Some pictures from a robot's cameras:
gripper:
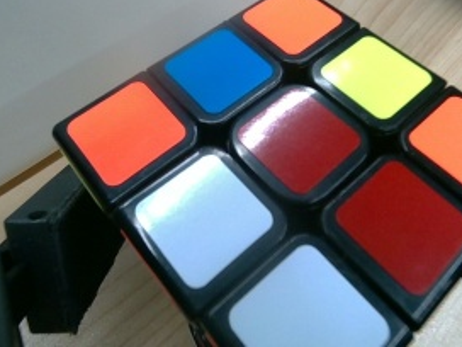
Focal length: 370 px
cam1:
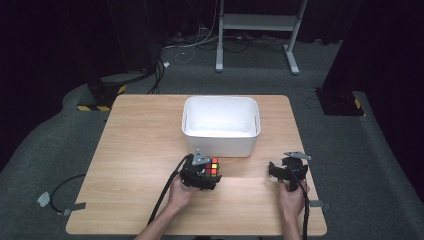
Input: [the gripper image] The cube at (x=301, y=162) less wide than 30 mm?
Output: Yes.
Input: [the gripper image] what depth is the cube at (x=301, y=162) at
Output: ~50 mm.
